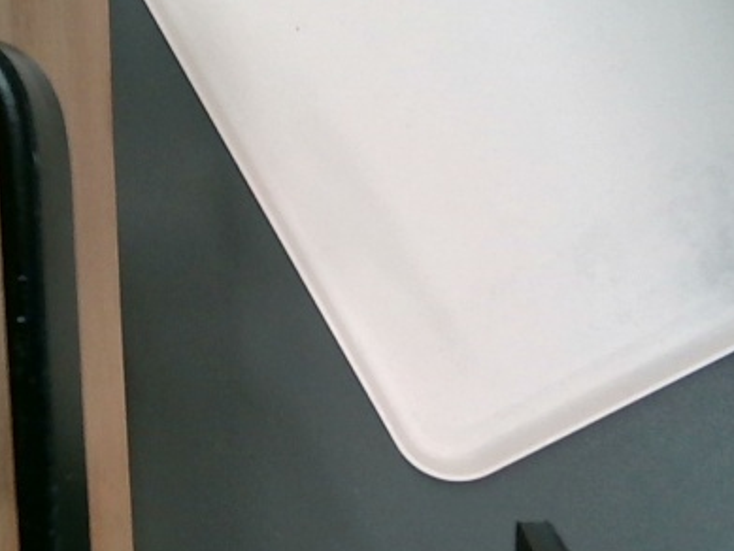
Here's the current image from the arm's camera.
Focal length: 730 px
how far apart the cream serving tray at <482, 117> and the thin black bar handle at <36, 304>
11.3 in.
Does the camera see the cream serving tray at <482, 117> at a greater distance than the thin black bar handle at <36, 304>? Answer yes or no.
Yes.
Estimate the real-world distance between the surface at <251, 50> and the surface at <550, 166>.
6.3 in.
